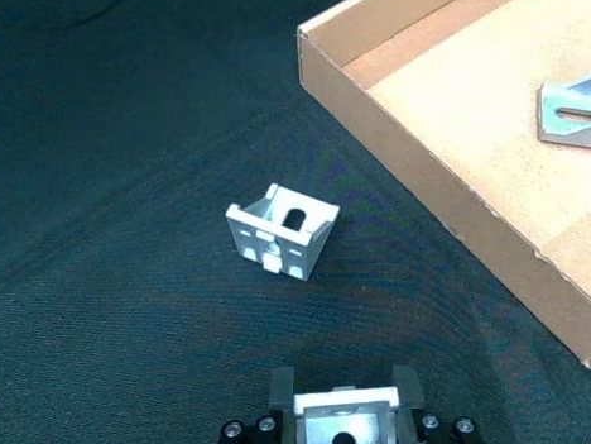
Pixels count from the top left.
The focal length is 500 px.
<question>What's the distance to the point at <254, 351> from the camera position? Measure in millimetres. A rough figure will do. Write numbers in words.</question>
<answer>two hundred twelve millimetres</answer>
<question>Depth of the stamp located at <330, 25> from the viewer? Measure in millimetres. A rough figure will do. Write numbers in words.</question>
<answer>not in view</answer>
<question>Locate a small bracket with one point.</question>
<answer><280, 232></answer>
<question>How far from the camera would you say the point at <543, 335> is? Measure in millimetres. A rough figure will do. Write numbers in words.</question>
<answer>two hundred twelve millimetres</answer>
